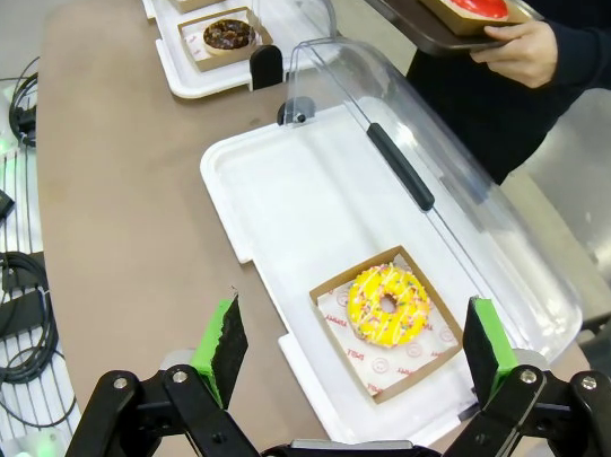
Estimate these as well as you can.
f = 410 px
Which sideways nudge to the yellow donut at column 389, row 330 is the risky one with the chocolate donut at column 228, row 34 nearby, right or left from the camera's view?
left
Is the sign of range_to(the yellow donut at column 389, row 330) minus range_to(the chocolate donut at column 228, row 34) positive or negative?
negative
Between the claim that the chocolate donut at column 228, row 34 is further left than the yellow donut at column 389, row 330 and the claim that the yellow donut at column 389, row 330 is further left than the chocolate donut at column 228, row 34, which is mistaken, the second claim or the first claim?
the second claim
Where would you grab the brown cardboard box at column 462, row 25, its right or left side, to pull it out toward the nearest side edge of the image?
right
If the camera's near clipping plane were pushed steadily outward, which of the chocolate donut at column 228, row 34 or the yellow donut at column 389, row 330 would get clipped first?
the yellow donut
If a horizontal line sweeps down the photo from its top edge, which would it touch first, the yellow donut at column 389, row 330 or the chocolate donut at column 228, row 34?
the chocolate donut
